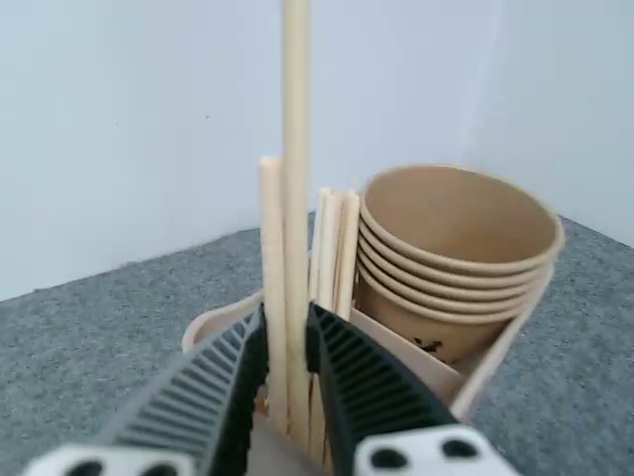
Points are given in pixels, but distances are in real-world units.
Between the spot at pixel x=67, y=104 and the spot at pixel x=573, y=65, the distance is 536 mm.
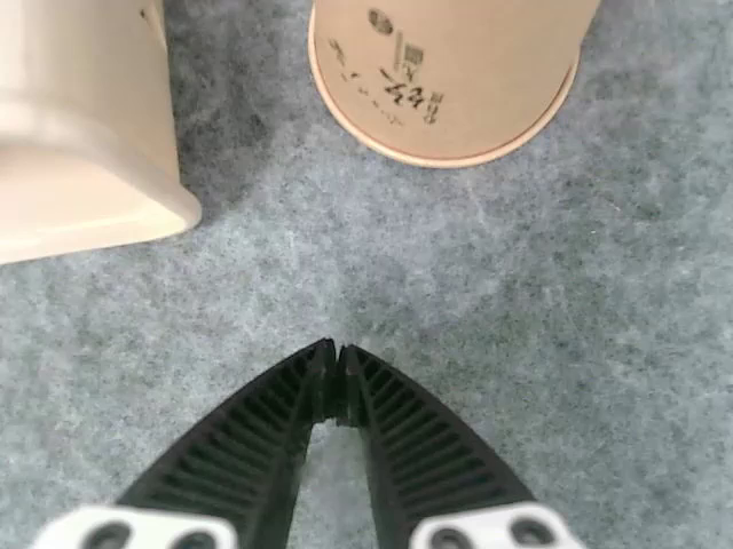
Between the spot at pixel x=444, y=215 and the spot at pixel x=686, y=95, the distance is 83 mm.
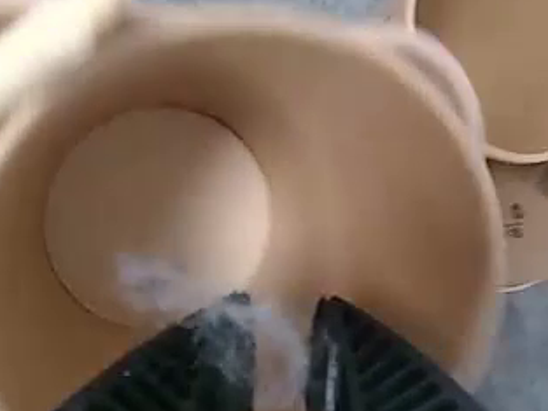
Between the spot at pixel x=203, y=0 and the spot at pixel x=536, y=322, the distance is 184 mm.
